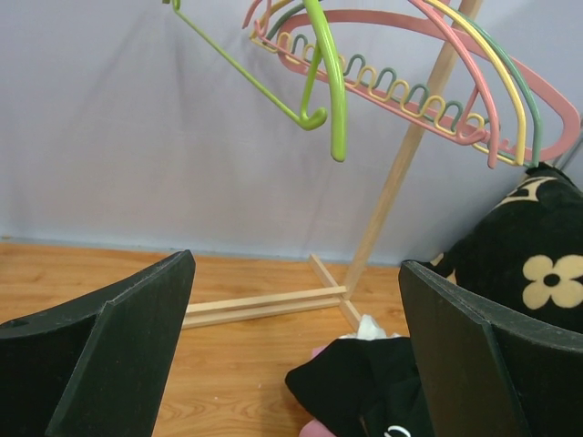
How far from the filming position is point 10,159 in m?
0.562

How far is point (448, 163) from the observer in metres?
0.797

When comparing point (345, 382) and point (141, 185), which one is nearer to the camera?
point (345, 382)

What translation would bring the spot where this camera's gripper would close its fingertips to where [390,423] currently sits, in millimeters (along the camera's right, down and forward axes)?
(79, 150, 145)

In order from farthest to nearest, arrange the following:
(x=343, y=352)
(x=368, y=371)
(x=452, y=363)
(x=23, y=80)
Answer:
(x=23, y=80), (x=343, y=352), (x=368, y=371), (x=452, y=363)

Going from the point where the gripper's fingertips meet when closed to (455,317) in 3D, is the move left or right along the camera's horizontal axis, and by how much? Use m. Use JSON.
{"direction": "right", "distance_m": 0.044}

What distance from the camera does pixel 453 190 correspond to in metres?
0.844

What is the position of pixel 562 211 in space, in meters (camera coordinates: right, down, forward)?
(0.504, -0.019, 0.667)

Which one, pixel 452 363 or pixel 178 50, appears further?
pixel 178 50

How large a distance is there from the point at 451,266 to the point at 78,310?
818 millimetres

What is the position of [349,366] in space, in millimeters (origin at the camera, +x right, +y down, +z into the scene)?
(61, 169, 415)

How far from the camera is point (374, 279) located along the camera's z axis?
811 mm

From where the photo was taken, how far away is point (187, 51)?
54.3 centimetres

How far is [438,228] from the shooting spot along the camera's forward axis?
2.962ft

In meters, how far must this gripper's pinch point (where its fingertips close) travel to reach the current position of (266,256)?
0.642

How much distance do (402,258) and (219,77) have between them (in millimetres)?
624

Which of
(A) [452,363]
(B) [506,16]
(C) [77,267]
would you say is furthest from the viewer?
(B) [506,16]

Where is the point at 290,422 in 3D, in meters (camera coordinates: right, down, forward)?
(-0.009, 0.269, 0.472)

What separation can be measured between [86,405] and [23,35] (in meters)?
0.599

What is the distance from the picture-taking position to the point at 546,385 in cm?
6.1

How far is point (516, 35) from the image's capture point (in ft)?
2.203

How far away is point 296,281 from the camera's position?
2.388ft

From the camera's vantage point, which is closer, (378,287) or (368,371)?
(368,371)

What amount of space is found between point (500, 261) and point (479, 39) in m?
0.472

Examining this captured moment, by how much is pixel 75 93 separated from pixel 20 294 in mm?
312

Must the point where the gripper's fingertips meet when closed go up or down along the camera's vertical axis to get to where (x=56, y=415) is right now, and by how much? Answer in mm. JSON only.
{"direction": "down", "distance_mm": 20}

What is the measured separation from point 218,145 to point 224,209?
13.5 centimetres
